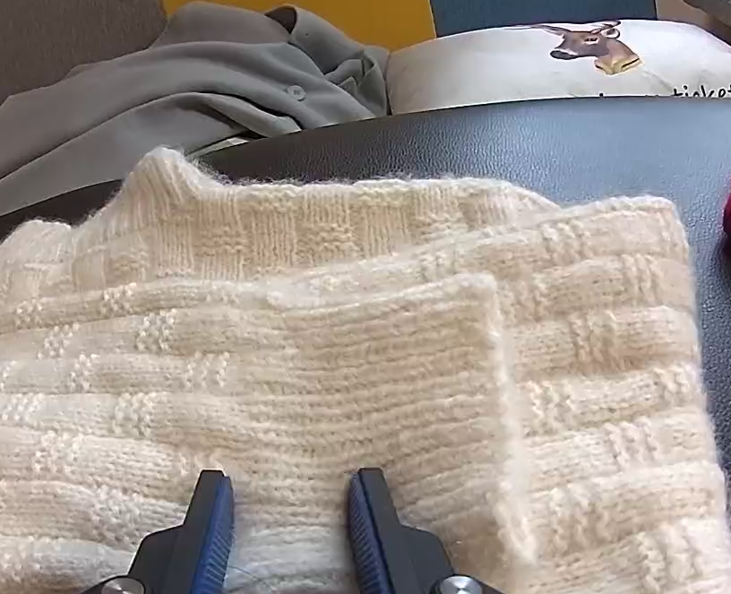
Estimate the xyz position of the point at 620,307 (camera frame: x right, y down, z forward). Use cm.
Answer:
(7.2, 0.2, 14.4)

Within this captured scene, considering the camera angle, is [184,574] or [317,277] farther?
[317,277]

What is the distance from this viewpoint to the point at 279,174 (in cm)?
29.0

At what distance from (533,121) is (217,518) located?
0.27 metres

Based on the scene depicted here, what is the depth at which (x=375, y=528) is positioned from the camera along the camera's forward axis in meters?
0.09

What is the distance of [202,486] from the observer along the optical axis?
0.11 metres

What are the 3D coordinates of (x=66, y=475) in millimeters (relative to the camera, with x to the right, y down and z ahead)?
(-76, 45, 121)

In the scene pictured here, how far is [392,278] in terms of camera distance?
16.3 centimetres

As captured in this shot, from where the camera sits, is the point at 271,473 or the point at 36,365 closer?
the point at 271,473

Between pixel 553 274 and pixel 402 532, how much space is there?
0.09 metres

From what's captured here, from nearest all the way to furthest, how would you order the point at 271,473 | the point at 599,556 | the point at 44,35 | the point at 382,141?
1. the point at 599,556
2. the point at 271,473
3. the point at 382,141
4. the point at 44,35

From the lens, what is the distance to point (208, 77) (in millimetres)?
573

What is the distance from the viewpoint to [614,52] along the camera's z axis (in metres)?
0.54

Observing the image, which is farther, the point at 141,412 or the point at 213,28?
the point at 213,28

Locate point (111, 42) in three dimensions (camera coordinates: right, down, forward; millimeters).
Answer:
(-378, -405, 727)

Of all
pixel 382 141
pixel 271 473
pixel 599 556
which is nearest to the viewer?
pixel 599 556

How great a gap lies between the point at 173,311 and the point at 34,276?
0.260 feet

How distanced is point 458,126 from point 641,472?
0.745 ft

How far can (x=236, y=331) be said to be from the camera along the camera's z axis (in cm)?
15.5

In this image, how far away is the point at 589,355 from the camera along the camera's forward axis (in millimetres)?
139

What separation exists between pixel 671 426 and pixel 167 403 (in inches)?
5.19

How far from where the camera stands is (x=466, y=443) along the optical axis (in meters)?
0.12

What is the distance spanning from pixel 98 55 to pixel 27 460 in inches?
32.03
